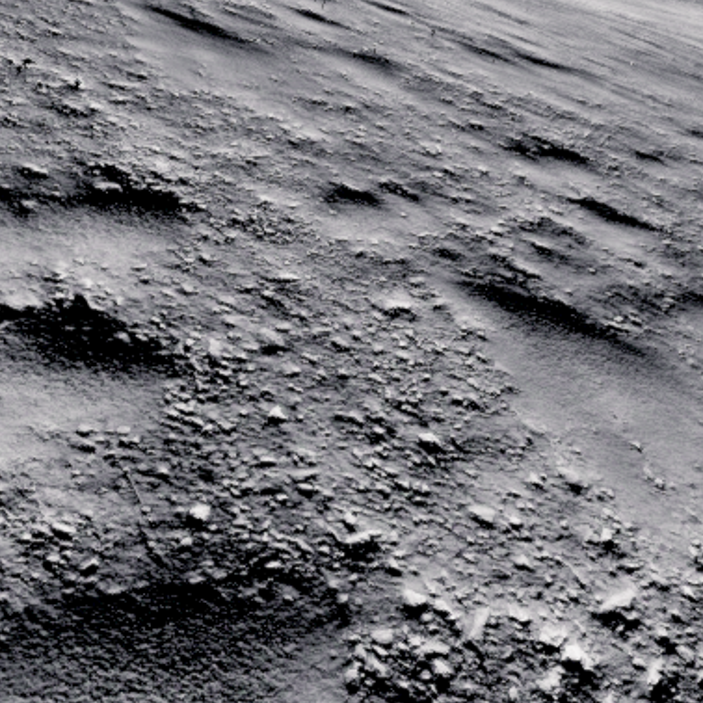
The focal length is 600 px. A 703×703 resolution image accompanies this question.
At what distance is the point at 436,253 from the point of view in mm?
3518

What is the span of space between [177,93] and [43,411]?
2.93 metres

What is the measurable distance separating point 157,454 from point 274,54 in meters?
4.46

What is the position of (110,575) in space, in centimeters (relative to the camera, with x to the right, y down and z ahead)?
(-68, 63, 169)

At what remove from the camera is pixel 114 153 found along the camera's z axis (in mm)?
3333

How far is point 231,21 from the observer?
5658 mm

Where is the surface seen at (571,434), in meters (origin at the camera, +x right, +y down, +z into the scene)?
(0.99, 0.37, 2.67)

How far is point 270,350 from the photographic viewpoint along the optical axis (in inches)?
99.5

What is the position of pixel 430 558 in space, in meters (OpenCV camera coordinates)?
(0.27, 0.70, 2.01)

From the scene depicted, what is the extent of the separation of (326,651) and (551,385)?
173 centimetres

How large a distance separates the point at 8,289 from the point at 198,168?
1.45 metres

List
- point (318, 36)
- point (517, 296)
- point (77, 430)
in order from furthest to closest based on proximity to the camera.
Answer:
point (318, 36) → point (517, 296) → point (77, 430)

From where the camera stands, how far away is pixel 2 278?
7.89 feet

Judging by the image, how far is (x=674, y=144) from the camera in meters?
6.96

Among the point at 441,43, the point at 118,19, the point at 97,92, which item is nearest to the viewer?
the point at 97,92

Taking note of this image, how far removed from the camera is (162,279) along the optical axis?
8.74 feet

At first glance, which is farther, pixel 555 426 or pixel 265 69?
pixel 265 69

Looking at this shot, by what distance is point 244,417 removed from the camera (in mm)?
2229

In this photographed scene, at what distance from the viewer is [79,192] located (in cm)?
297

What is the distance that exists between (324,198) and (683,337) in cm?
235

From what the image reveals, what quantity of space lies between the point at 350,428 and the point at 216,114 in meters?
2.76

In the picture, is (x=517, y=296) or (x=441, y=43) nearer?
(x=517, y=296)

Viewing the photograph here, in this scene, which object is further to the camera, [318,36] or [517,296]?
[318,36]
